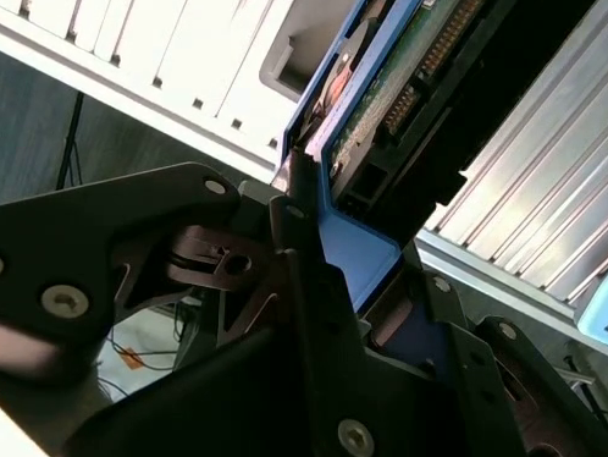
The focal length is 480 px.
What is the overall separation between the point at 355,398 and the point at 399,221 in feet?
0.23

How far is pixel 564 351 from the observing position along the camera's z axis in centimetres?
168.4

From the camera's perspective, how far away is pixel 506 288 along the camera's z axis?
562mm

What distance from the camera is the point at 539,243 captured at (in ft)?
1.74

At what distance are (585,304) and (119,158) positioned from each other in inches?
46.63

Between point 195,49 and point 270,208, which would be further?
point 195,49

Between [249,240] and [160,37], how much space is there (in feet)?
1.22

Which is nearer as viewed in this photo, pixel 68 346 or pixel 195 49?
pixel 68 346

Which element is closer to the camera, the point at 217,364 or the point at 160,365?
the point at 217,364

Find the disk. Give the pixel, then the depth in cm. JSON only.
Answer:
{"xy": [408, 87], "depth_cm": 12.0}

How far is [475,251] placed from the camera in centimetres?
53.4

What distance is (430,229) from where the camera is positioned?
0.52 m

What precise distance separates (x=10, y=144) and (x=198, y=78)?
1.14 m

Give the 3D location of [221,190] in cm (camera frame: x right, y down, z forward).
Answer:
(-1.9, -0.9, 11.3)

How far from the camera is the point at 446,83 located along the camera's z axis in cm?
11.7

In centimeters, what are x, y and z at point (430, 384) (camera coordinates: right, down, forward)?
(2.4, 3.0, 9.1)

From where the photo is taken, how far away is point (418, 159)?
0.413 feet

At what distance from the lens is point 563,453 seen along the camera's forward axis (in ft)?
0.32
